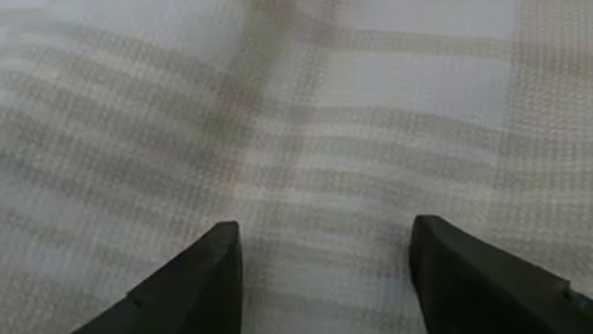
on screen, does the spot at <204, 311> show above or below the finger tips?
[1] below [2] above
1

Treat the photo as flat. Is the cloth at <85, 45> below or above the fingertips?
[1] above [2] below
1

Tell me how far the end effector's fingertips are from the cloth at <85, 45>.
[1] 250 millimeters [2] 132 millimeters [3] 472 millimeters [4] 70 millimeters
4

